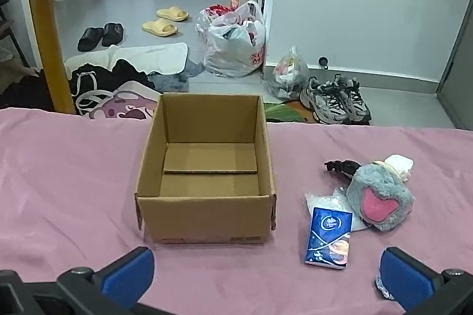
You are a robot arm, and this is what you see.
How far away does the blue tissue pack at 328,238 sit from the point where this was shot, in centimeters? 41.7 cm
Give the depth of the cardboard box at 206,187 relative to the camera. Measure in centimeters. 49.2 cm
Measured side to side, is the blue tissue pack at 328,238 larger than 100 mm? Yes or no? No
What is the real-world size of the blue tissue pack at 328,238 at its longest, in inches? 2.8 in
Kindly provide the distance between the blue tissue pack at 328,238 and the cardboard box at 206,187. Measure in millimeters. 187 mm
